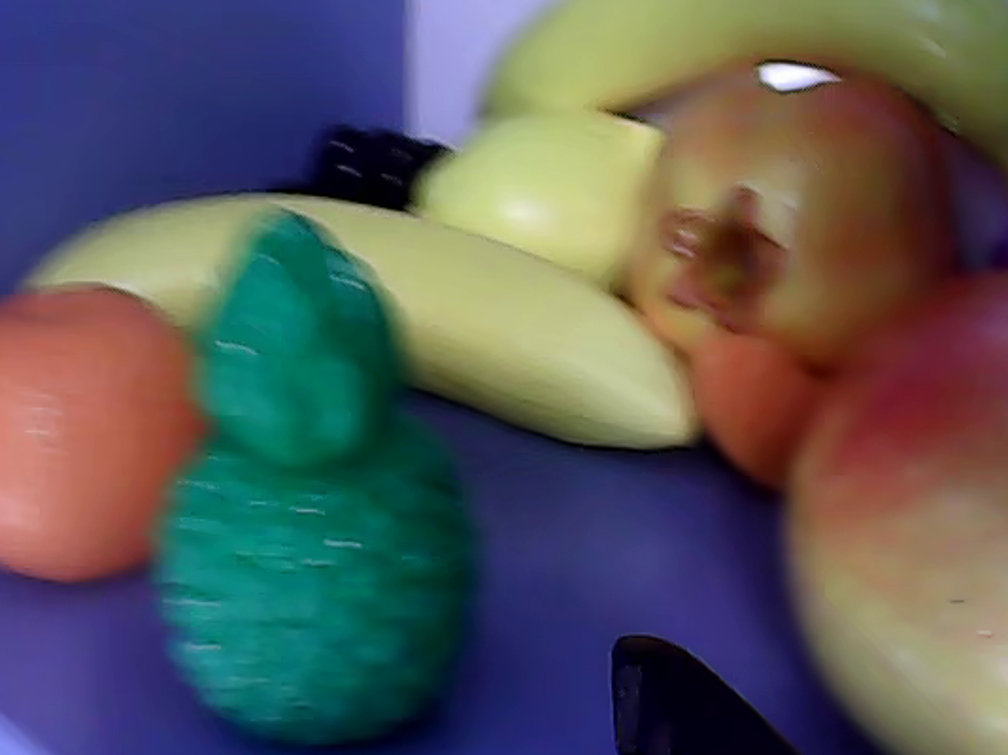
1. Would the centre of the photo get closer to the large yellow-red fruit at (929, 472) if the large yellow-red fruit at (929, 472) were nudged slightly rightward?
no
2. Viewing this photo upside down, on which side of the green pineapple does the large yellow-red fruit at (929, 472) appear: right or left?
left
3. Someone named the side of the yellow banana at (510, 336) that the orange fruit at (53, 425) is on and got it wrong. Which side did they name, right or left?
right
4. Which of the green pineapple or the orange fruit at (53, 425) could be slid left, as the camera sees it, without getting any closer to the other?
the orange fruit
